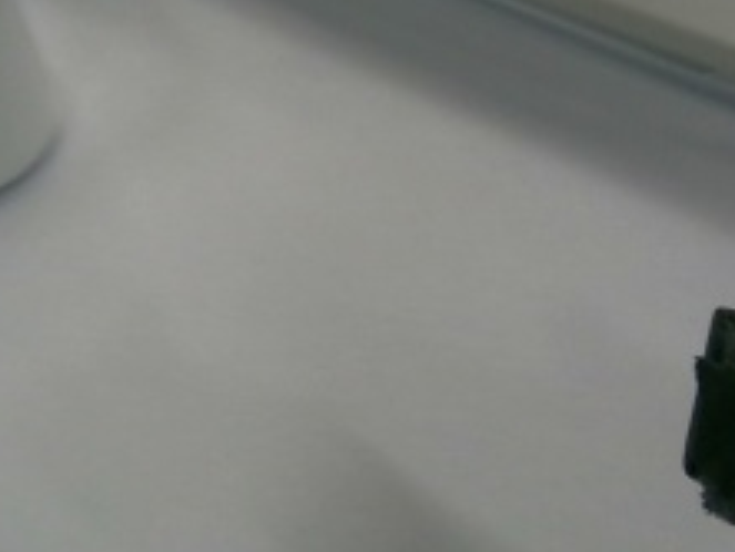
Prompt: What's the camera's distance to the spot at 254,297?
Response: 6.9 in

Prompt: Find the real distance, not the image one, between the spot at 54,463 and the spot at 197,111.
Response: 4.4 in

Prompt: Depth-wise, the spot at 54,463 or the spot at 387,88: which comes first?
Response: the spot at 54,463

Prompt: Distance between the spot at 31,224 and the spot at 254,297 please
Response: 2.7 in

Prompt: Which is nearer in depth, the spot at 284,337 or the spot at 197,111?
Response: the spot at 284,337

